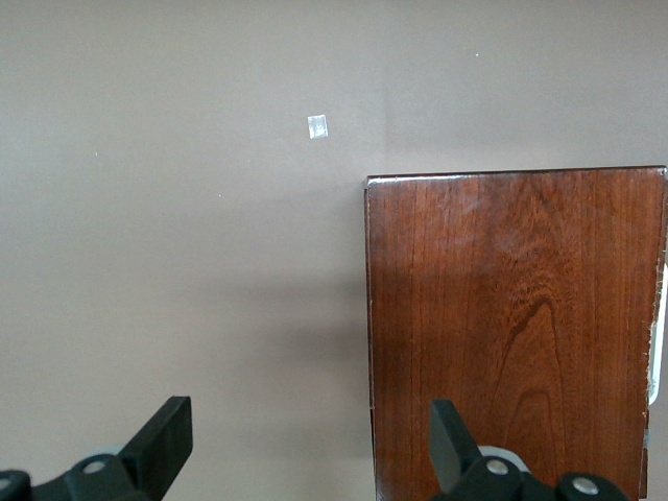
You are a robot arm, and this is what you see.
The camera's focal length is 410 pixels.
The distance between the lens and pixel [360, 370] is 600 millimeters.
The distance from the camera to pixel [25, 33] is 543 millimeters.
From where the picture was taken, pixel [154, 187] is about 569 millimeters away.
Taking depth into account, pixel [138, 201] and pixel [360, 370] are 403 millimeters apart.
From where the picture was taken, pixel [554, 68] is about 527 millimeters away.
